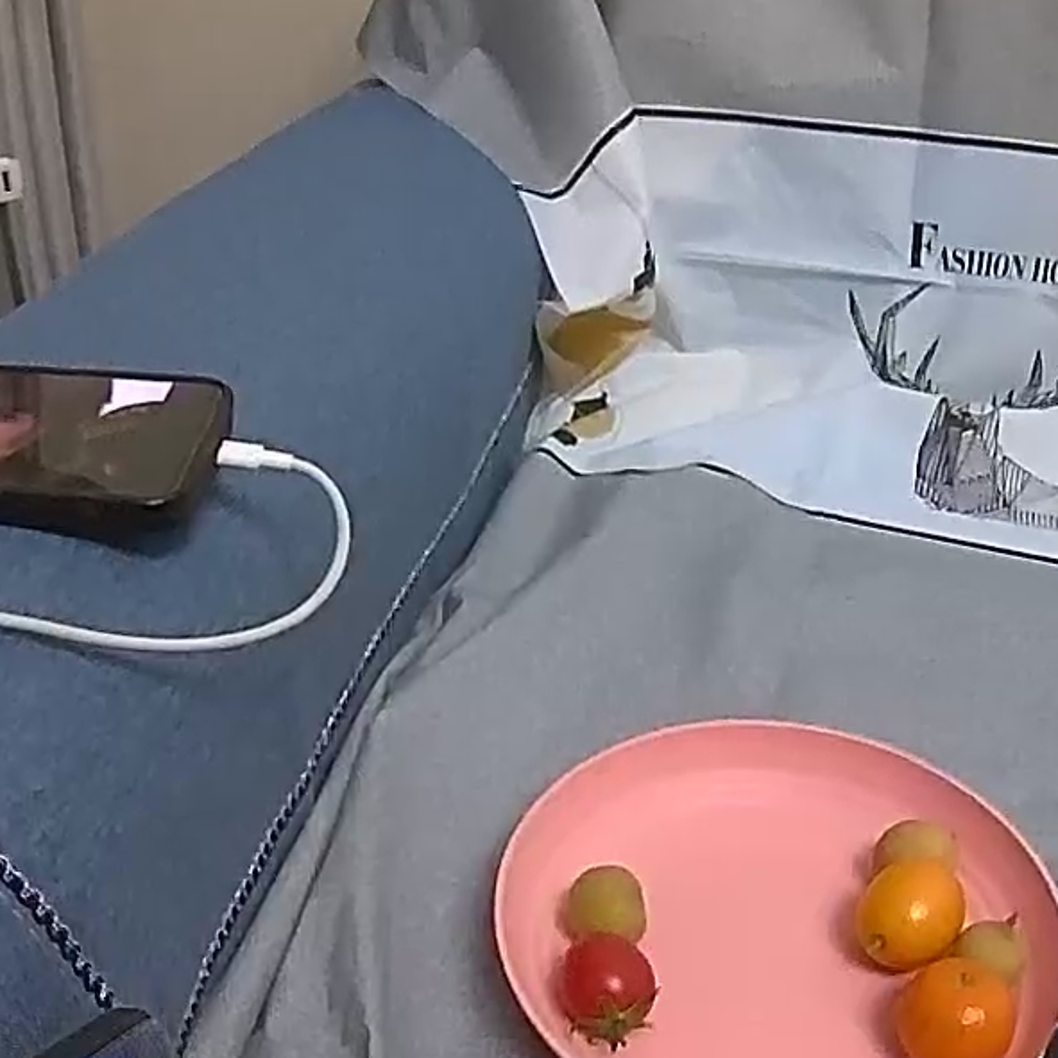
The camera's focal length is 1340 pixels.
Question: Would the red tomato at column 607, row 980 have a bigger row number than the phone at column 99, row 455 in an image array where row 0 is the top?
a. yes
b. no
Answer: a

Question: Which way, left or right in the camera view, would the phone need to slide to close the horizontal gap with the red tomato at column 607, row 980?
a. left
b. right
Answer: b

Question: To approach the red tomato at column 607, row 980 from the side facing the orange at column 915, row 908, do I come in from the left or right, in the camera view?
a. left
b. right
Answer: b

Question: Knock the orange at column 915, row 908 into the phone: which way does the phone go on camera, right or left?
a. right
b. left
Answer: b

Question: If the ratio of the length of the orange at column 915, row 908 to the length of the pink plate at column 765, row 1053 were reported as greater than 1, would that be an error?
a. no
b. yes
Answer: b

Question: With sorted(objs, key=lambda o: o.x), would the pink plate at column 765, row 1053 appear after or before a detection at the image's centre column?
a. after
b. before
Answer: a

